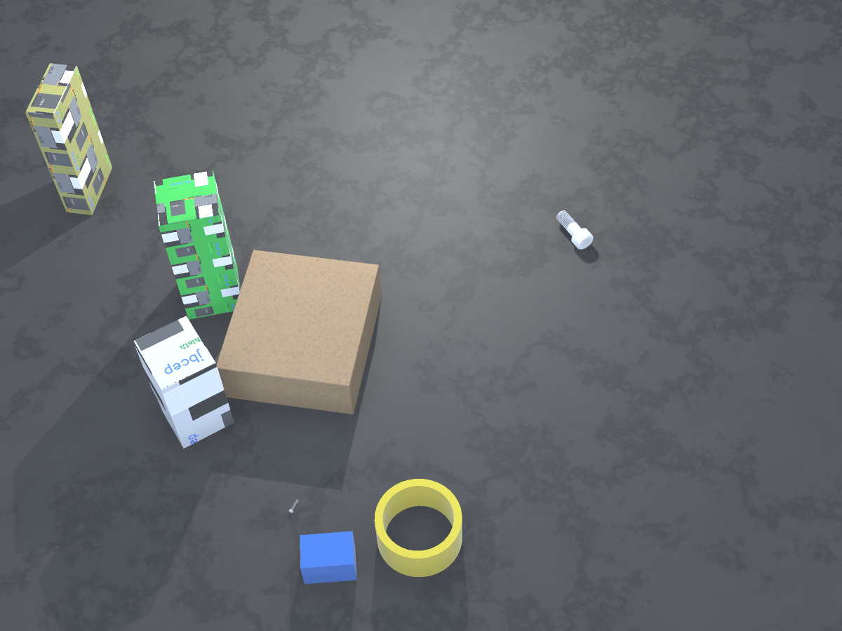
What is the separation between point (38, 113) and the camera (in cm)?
147.8

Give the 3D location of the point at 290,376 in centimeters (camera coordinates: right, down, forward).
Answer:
(-14.9, 6.9, 139.5)

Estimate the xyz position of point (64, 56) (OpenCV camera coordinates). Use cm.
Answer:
(-52.6, -38.2, 180.8)

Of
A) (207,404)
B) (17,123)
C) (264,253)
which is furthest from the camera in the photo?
(17,123)

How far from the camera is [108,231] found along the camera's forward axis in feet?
5.287

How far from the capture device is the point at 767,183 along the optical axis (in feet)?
5.327

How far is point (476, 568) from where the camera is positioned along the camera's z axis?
4.332ft

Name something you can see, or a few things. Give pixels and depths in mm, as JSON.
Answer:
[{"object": "bolt", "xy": [575, 231], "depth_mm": 1562}]

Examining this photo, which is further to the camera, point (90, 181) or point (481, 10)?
point (481, 10)

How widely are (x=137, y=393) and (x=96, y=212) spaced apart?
11.83 inches

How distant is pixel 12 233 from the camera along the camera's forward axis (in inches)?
63.53

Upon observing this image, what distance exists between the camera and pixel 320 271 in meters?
1.481

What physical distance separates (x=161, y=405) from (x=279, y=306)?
179mm

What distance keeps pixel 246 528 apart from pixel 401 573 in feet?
0.593

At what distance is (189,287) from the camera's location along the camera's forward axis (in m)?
1.472

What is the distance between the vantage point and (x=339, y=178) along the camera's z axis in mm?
1652

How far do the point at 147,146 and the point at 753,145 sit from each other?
82.9cm

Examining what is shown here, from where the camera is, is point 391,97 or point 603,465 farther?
point 391,97
